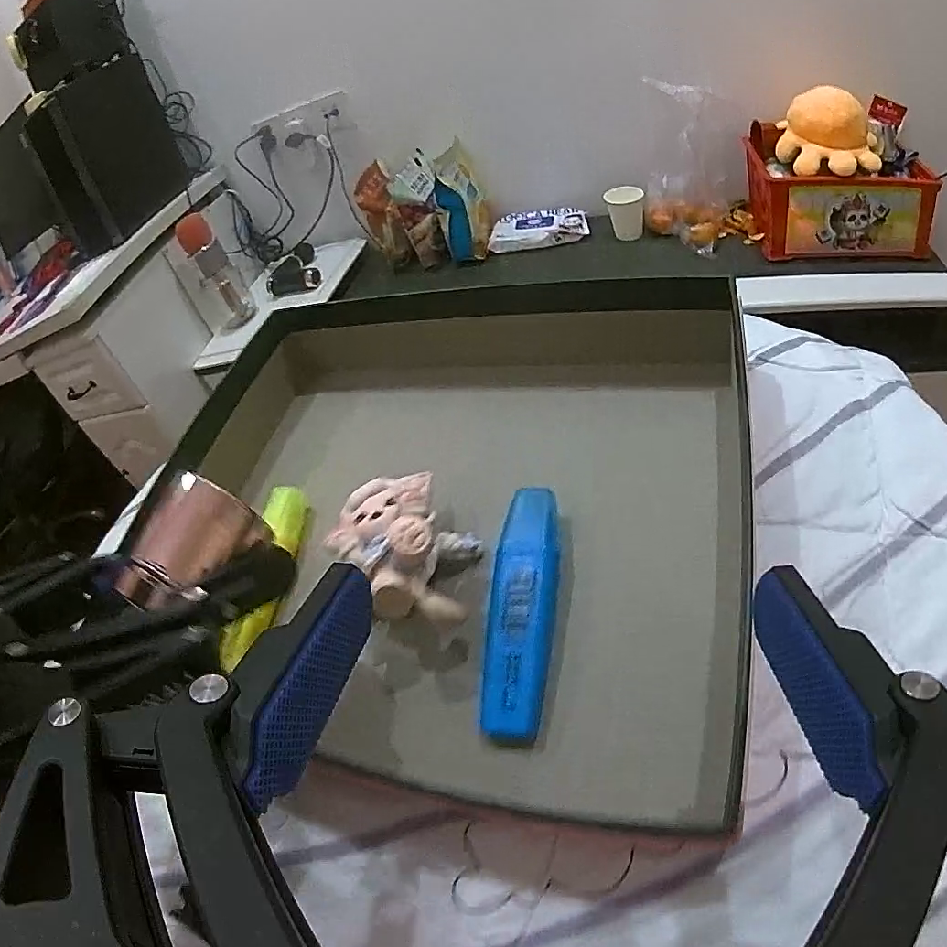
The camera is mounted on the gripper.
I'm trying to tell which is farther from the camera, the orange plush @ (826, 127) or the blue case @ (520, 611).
orange plush

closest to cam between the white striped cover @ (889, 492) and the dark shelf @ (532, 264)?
white striped cover

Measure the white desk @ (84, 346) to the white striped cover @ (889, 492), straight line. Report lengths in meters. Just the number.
1.160

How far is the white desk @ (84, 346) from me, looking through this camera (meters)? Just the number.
0.753

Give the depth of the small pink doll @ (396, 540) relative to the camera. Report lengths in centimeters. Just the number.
18.8

